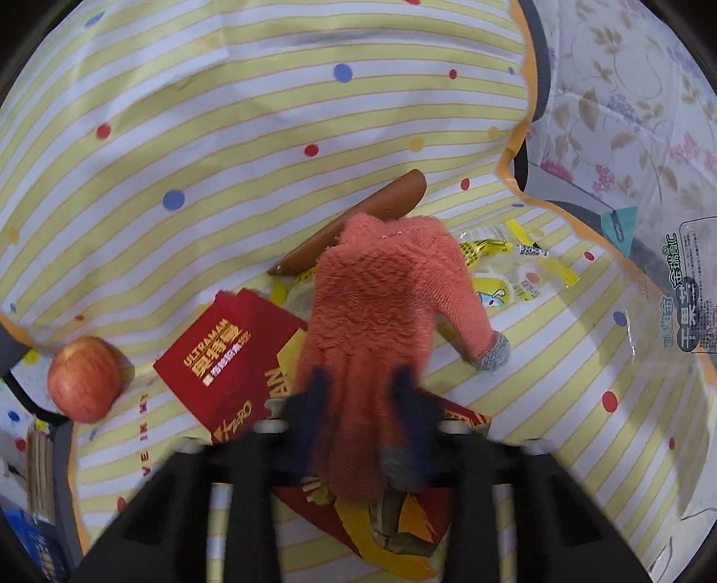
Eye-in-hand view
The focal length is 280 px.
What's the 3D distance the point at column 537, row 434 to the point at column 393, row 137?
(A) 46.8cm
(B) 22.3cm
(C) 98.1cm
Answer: B
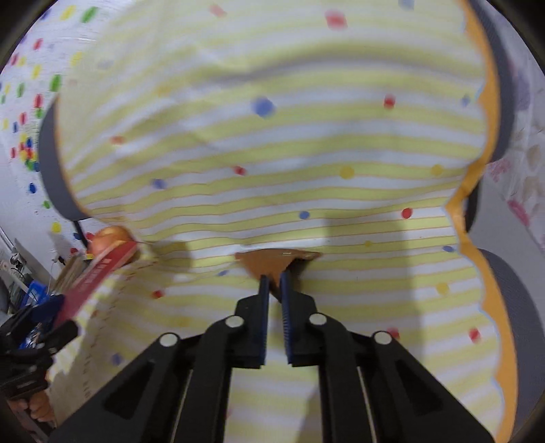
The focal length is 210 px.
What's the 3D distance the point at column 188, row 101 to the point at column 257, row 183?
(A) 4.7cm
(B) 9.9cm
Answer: B
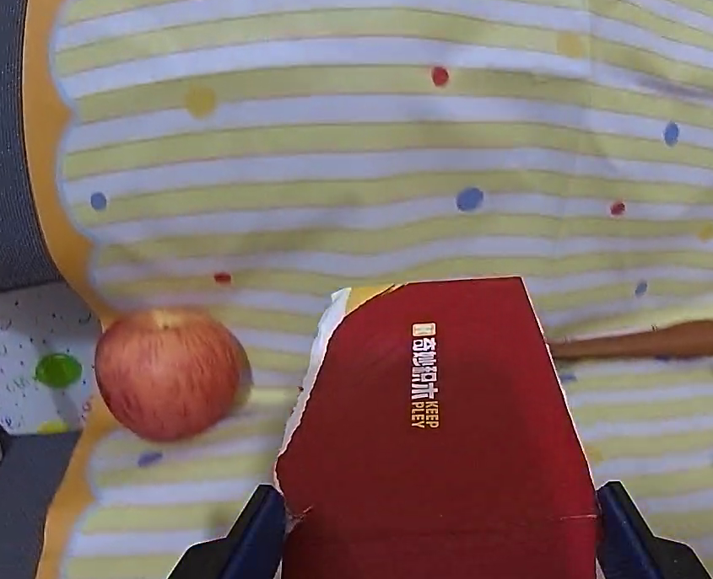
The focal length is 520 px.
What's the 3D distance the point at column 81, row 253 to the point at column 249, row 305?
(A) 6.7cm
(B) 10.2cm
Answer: B
